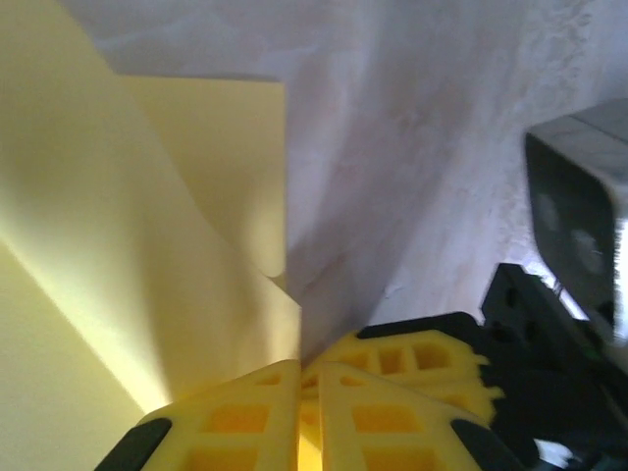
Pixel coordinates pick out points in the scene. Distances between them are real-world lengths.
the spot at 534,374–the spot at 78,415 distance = 4.3 inches
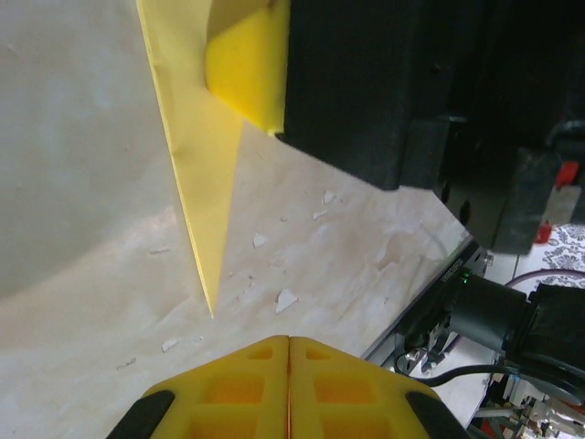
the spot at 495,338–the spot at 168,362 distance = 11.7 inches
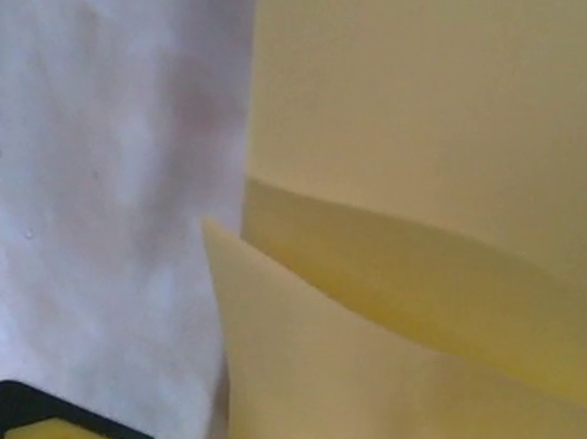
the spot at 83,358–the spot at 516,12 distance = 6.0 inches
